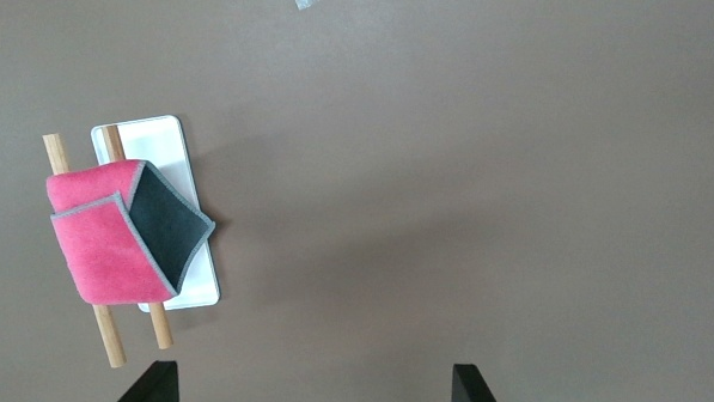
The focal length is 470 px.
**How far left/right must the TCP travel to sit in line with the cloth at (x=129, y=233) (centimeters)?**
20.2 cm to the left.

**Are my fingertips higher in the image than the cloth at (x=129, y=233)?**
No.

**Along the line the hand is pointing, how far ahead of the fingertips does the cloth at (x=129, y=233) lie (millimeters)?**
Around 286 mm.

